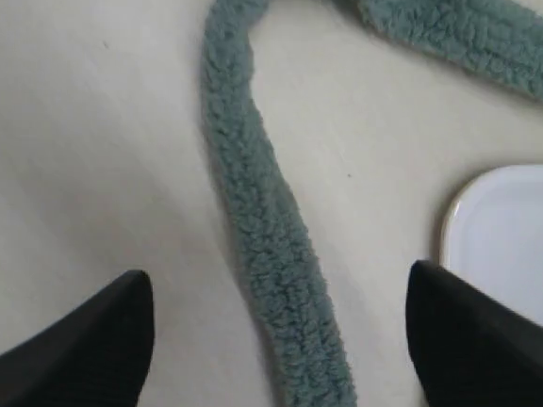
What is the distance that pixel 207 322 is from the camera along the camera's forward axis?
18.4cm

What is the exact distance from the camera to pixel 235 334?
187 mm

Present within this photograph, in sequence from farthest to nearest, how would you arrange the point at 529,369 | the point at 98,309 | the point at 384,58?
the point at 384,58, the point at 98,309, the point at 529,369

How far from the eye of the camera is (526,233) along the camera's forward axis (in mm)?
218

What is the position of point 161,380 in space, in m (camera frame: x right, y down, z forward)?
(-0.042, 0.068, 0.181)

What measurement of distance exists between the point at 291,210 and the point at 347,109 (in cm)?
4.8

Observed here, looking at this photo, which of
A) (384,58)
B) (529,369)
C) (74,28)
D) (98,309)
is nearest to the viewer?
(529,369)

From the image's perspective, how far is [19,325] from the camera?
0.545 feet

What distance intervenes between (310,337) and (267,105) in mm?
95

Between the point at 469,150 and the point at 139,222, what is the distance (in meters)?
0.145

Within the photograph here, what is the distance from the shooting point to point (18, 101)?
16.1 cm

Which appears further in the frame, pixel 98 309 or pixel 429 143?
pixel 429 143

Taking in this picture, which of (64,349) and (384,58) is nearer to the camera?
(64,349)

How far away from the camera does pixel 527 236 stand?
0.219 metres

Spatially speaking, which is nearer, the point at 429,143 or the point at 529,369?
the point at 529,369

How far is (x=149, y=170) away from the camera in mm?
174

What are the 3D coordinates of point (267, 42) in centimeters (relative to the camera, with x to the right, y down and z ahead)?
(-0.2, -6.4, 18.3)

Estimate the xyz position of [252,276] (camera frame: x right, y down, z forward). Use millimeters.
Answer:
(-8, 29, 185)

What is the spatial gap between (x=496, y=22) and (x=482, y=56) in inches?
0.57

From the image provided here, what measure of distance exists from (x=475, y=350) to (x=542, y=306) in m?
0.164

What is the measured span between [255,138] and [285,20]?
0.049m

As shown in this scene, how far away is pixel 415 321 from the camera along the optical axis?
0.115 m

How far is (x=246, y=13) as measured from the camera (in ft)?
0.578
